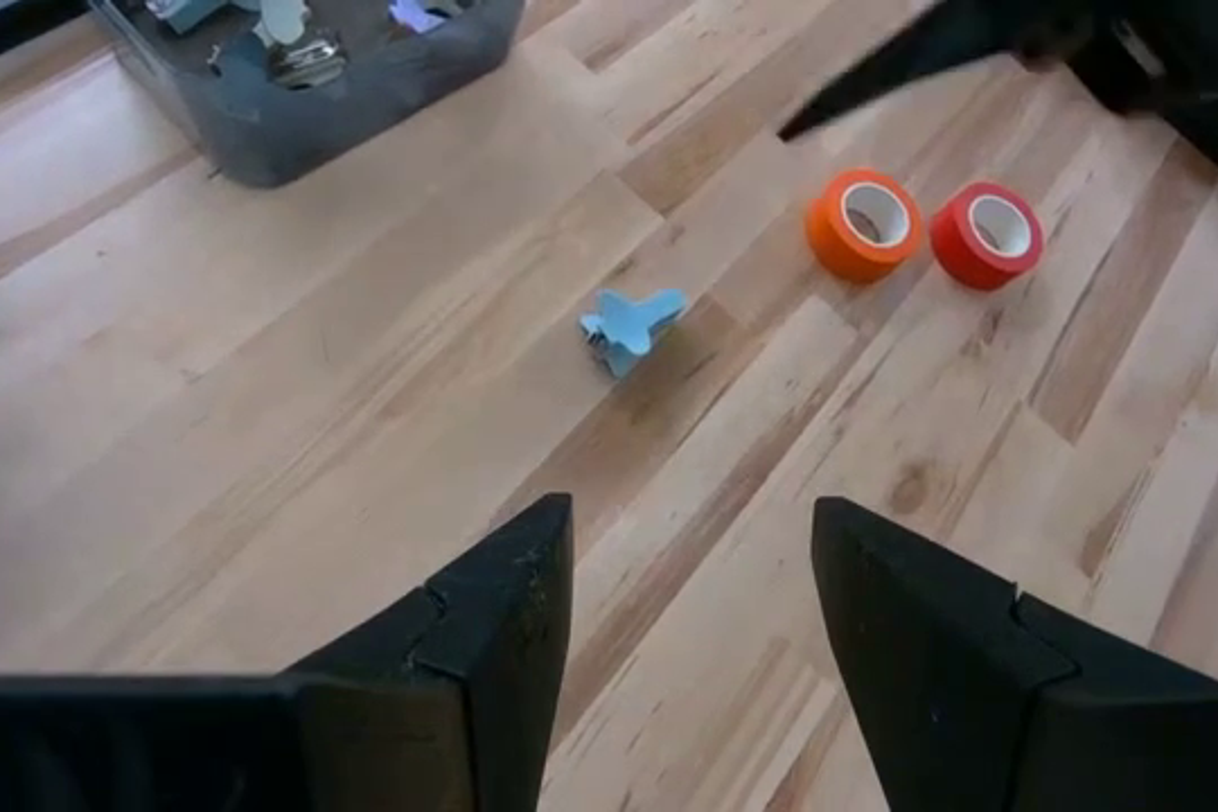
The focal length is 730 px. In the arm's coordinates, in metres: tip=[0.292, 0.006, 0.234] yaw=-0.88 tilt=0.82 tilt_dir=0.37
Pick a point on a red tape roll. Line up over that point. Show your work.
Red tape roll: pixel (986, 235)
Spot straight below the gripper: (481, 669)
Offset right in the image ≈ 0.282 m
Offset up in the image ≈ 0.256 m
Image right, in the arm's axes = (cos(yaw), sin(yaw)) = (cos(-0.88), sin(-0.88)) = (0.637, -0.771)
Image up, in the arm's axes = (-sin(yaw), cos(yaw)) = (0.771, 0.637)
Move = offset right × image right + offset up × image up = 0.282 × (0.637, -0.771) + 0.256 × (0.771, 0.637) = (0.377, -0.054) m
New position = tip + move = (0.292, 0.006) + (0.377, -0.054) = (0.669, -0.048) m
Length of the move = √(0.377² + (-0.054)²) = 0.381 m
Lined up already (within 0.02 m)? 0.381 ≥ 0.02, so no
